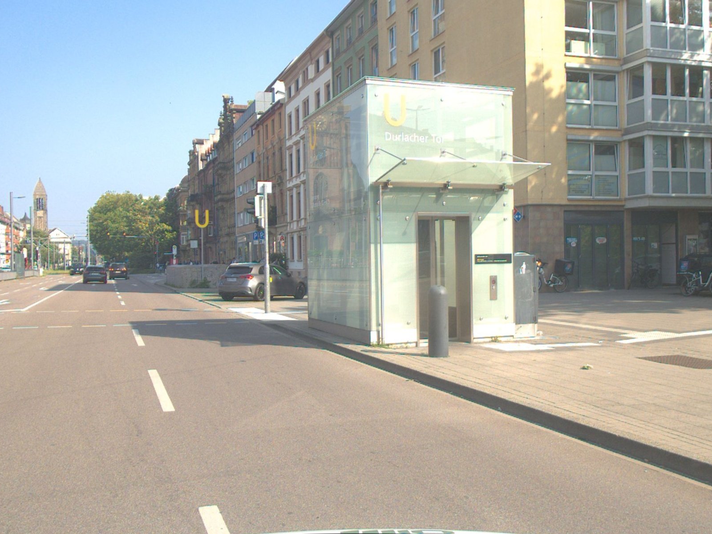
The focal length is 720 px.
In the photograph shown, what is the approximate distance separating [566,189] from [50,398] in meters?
23.3

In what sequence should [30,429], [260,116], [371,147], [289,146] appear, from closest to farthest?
[30,429], [371,147], [289,146], [260,116]

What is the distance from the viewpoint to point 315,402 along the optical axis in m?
8.19

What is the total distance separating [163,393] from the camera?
8799 mm

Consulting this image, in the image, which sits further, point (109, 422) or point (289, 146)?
point (289, 146)

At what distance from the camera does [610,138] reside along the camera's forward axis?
28.9m

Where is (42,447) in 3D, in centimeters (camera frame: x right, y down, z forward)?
(-274, 150, 631)

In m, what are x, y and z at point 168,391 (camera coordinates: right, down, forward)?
(-2.33, 1.47, 8.94)

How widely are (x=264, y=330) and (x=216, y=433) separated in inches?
382

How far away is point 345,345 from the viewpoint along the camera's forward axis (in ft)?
41.4

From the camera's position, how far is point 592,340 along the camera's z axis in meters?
13.3

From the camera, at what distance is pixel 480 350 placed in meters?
12.0

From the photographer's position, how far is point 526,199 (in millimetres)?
27748

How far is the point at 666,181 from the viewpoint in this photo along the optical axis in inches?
1111

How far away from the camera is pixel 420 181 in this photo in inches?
463

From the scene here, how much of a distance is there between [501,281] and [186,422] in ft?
23.1

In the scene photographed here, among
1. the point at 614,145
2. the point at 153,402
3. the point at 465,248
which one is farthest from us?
the point at 614,145

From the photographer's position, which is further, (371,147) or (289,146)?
(289,146)

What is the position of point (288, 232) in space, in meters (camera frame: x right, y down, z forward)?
(-5.96, -2.87, 63.39)

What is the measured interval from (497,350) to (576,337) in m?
2.66

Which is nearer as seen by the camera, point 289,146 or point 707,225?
point 707,225

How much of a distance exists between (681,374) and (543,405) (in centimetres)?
299

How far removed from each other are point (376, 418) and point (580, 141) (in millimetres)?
23683
